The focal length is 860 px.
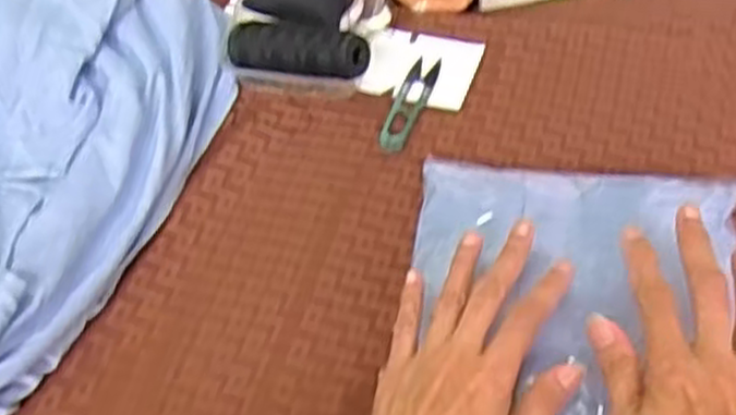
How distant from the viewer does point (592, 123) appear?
0.650 meters

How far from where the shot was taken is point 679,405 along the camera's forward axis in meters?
0.421

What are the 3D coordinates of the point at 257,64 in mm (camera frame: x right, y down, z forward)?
(-86, -111, 671)

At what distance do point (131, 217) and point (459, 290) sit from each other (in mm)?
232

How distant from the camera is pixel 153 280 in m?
0.586

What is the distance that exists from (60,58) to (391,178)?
0.255 meters

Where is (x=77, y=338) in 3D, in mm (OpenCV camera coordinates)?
(-186, 84, 557)

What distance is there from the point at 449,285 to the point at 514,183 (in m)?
0.109

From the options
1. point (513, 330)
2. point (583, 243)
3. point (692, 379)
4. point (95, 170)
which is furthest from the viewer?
point (95, 170)

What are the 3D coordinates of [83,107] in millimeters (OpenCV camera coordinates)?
(-206, -73, 625)

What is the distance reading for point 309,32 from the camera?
0.652 m

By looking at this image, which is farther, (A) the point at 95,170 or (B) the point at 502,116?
(B) the point at 502,116

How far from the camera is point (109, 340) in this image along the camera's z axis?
560 mm

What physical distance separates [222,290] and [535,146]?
252 millimetres

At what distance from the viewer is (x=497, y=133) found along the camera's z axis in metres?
0.652

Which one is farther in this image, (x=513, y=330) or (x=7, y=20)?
(x=7, y=20)

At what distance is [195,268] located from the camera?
23.36 inches

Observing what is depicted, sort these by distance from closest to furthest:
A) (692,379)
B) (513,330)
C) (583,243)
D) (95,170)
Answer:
(692,379)
(513,330)
(583,243)
(95,170)

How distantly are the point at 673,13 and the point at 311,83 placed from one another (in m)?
0.301

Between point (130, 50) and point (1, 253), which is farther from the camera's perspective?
point (130, 50)

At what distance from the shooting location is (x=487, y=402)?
0.449 meters

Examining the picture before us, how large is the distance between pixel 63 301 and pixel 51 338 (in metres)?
0.023

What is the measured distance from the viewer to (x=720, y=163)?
0.617m
